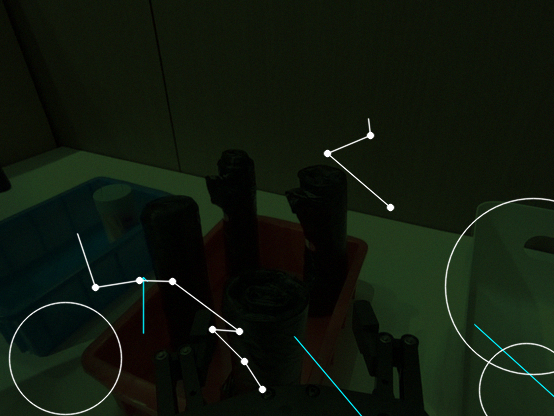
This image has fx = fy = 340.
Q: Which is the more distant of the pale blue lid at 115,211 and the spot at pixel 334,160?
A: spot at pixel 334,160
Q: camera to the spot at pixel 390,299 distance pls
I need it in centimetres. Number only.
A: 40.2
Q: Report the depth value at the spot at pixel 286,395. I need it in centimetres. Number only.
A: 10.4
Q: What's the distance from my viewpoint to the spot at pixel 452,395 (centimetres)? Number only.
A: 29.8
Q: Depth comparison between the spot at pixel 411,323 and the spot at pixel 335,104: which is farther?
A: spot at pixel 335,104
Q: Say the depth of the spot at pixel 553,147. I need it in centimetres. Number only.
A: 40.8
